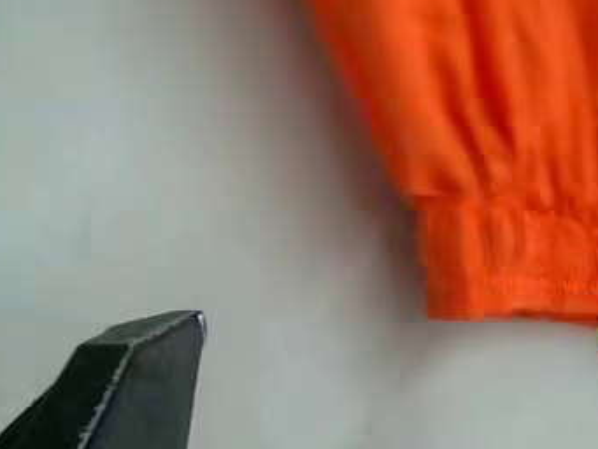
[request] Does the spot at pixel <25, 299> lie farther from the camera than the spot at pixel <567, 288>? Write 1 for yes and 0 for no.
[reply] 0
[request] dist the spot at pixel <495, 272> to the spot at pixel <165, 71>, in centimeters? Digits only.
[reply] 7.4
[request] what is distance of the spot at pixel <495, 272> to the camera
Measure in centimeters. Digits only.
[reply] 13.7
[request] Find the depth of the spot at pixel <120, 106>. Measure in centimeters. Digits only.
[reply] 13.0
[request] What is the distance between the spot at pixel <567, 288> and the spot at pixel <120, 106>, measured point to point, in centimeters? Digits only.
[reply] 9.4
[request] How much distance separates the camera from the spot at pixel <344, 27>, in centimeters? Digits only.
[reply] 13.3
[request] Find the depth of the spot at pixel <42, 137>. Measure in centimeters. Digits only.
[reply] 12.3
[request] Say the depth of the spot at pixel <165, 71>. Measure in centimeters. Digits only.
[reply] 13.4
